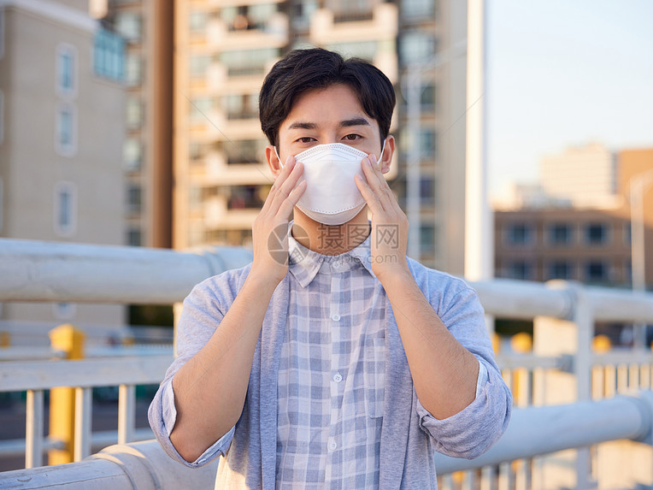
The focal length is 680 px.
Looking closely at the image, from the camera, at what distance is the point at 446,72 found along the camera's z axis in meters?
2.19

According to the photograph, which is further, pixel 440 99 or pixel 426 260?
pixel 426 260

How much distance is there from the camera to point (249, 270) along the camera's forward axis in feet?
4.95

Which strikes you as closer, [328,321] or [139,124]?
[328,321]

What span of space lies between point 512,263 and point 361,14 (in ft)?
181

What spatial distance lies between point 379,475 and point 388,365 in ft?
0.73

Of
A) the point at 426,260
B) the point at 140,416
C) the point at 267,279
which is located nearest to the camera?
the point at 267,279

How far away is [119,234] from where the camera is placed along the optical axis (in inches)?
1052

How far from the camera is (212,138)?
34122mm

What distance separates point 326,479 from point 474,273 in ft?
10.7

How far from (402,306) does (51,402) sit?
2.43 m

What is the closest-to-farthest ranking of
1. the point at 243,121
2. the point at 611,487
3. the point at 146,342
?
the point at 611,487 < the point at 243,121 < the point at 146,342

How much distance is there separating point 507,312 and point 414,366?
5.34 feet

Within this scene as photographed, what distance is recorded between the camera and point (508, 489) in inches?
104

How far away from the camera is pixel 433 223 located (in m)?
36.3

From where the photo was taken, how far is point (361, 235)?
1524mm

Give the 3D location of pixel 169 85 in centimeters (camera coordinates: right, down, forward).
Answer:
(-82, -84, 354)

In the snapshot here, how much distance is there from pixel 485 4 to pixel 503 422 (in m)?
3.66

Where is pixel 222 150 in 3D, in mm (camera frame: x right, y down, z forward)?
(-5525, -5050, 36027)

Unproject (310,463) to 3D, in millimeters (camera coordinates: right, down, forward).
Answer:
(-32, 436, 1354)

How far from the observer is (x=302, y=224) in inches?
59.7

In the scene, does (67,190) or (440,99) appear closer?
(440,99)

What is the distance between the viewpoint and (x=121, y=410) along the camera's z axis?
1903 millimetres
